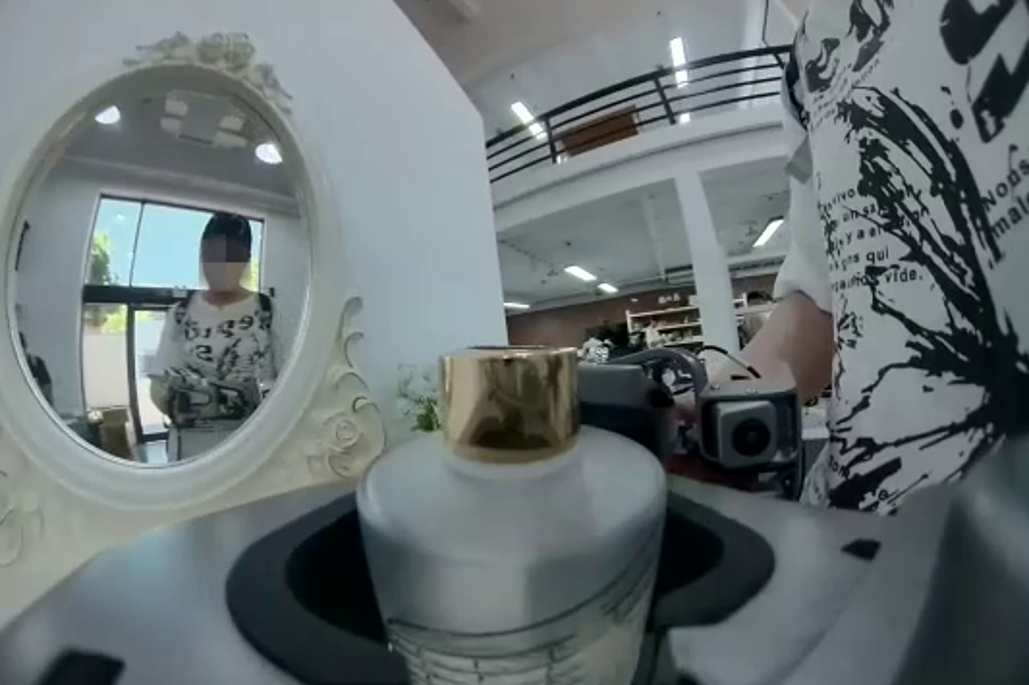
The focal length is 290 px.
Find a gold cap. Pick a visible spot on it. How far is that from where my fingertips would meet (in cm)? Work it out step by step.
Where the fingertips would meet: at (533, 465), depth ≈ 11.0 cm
Gold cap: at (508, 404), depth ≈ 7.5 cm
Forward = object depth − fingertip depth = 7.5 − 11.0 = -3.5 cm
Right of the fingertips ≈ -0.9 cm
Down from the fingertips ≈ -3.4 cm
Total distance = √(forward² + right² + down²) = √((-3.5)² + (-0.9)² + (-3.4)²) = 5.0 cm
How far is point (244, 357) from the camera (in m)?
0.342
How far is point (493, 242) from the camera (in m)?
1.059
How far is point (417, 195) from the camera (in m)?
0.688
